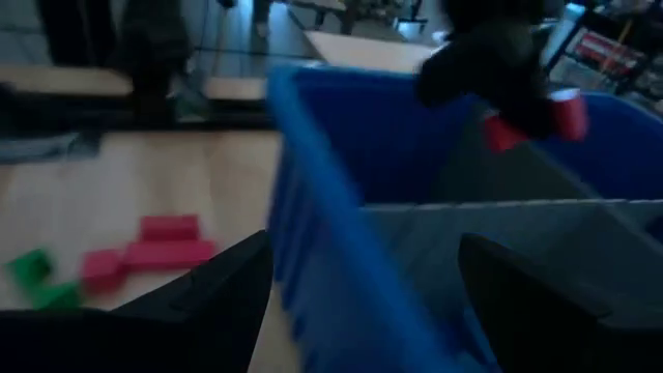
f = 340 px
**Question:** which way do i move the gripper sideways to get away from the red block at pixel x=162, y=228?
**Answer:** right

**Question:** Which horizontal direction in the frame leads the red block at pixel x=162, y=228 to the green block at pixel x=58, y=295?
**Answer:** left

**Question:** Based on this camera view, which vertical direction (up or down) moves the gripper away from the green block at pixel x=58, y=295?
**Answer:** up

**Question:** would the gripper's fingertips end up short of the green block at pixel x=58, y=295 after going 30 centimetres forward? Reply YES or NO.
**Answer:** NO

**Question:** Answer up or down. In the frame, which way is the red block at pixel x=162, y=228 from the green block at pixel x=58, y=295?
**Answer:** up

